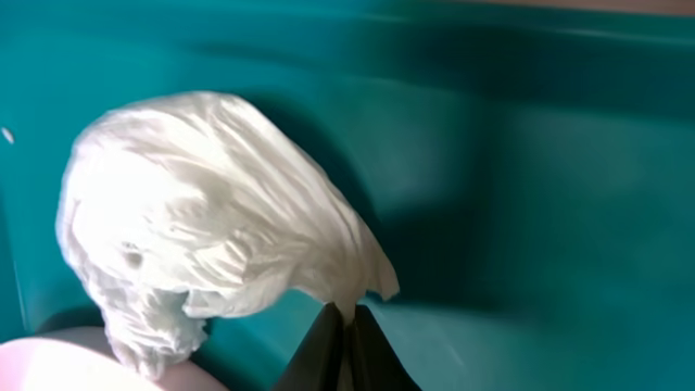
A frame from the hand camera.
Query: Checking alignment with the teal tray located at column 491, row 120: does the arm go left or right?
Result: right
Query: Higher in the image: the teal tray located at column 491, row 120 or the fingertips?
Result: the teal tray located at column 491, row 120
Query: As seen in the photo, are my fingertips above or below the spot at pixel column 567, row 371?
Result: above
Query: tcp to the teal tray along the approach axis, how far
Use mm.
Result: 11
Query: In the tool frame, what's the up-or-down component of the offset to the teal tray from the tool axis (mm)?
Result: 52 up
